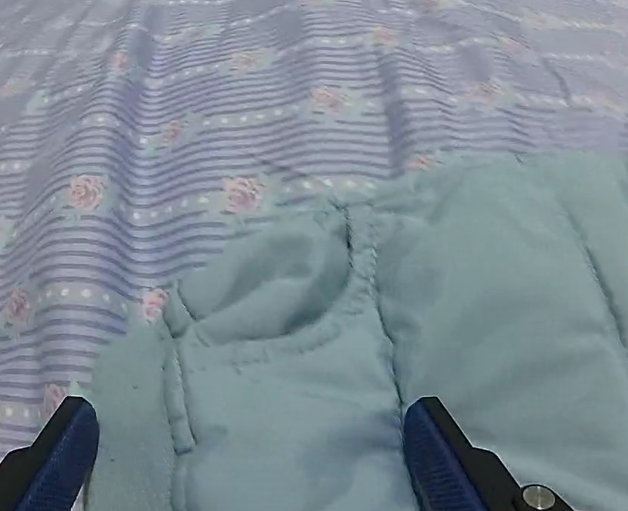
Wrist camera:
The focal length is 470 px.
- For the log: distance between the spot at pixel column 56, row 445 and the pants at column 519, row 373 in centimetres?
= 11.4
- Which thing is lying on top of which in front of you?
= A pale blue-green padded garment is lying on a lavender striped sheet.
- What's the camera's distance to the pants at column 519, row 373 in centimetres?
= 11.3
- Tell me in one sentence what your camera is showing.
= The picture shows a pale blue-green padded piece of clothing spread on a striped, floral lavender sheet, with my gripper fingers at the bottom.
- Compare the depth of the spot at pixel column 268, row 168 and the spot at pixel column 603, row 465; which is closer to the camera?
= spot at pixel column 603, row 465
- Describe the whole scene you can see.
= A pale blue-green padded garment with stitched seams and a curved, pocket-like opening lies on a wrinkled lavender sheet with stripes, white dots and pink flowers. My two gripper fingers, black with dark blue ridged pads, reach in from the bottom edge.
